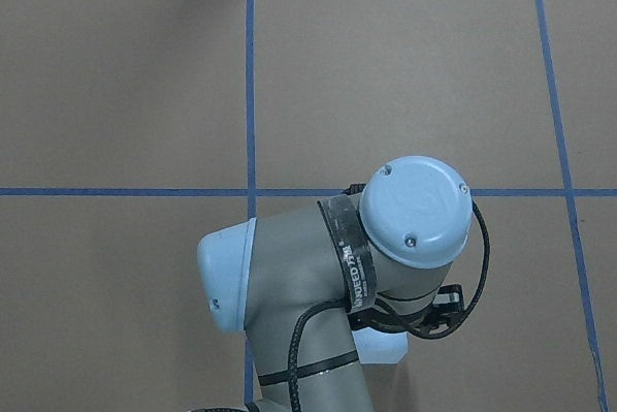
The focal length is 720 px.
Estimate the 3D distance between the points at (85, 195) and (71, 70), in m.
0.191
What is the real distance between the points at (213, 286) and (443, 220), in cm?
16.2
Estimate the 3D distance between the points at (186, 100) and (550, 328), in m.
0.535
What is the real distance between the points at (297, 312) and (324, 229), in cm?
6.1
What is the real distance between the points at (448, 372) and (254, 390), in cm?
22.2
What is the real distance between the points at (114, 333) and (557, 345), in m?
0.512
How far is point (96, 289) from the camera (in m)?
0.854
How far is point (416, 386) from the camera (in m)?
0.818
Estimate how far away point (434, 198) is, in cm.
48.4
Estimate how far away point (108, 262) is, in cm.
86.4
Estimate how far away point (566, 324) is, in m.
0.846
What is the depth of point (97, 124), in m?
0.934
